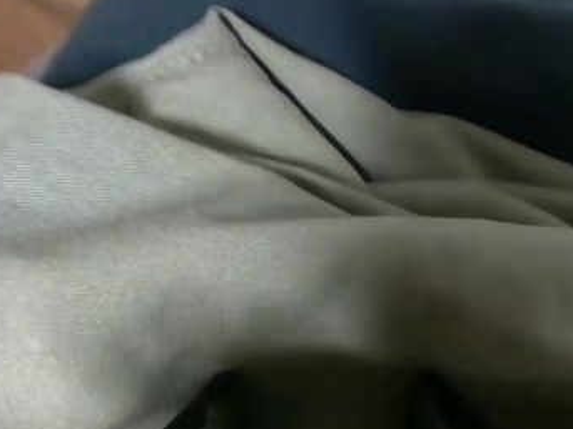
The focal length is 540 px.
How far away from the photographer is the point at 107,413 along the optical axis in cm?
9.8

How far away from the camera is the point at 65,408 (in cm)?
9.8

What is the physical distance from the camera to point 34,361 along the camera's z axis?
0.10m

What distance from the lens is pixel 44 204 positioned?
110 millimetres

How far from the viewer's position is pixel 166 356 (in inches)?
3.84

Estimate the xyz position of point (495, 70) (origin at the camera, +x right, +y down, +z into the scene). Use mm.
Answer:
(47, -33, 119)

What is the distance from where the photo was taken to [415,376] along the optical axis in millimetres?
93

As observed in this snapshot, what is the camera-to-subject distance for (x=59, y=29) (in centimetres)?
22.7

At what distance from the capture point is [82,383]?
0.10 meters

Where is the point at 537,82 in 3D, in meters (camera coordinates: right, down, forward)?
(0.056, -0.030, 0.117)

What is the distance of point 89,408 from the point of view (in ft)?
0.32
